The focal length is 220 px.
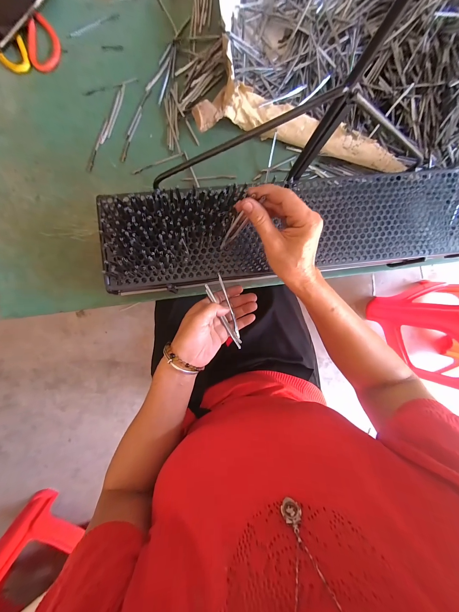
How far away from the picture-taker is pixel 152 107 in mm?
412

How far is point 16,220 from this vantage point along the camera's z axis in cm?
39.4

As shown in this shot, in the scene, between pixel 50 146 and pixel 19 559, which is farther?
pixel 19 559

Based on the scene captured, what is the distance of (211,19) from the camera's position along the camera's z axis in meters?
0.42

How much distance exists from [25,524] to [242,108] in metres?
1.61

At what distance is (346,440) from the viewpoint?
0.785ft

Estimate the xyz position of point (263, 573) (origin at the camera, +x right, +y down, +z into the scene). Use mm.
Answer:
(25, 195, 161)

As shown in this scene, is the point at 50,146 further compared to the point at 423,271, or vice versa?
the point at 423,271

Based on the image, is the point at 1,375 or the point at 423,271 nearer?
the point at 1,375

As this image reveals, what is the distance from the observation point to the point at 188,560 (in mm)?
176

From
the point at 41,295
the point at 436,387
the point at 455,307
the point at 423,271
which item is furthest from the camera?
the point at 423,271

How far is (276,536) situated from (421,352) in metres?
1.39

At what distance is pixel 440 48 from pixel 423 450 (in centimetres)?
61.8

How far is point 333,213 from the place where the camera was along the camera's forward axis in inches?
17.17

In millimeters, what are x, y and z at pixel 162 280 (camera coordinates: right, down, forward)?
(-101, -39, 334)

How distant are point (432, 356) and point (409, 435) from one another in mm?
1270

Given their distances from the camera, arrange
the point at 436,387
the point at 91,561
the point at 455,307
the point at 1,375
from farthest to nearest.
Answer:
the point at 1,375, the point at 436,387, the point at 455,307, the point at 91,561

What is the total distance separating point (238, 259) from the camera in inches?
13.44

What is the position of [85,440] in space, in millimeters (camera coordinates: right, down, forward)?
(-678, 633, 1035)

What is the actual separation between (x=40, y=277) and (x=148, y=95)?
0.39 metres

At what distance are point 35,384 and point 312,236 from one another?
1.33 m

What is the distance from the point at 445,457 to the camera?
0.20m

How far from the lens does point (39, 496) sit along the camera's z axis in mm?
1004
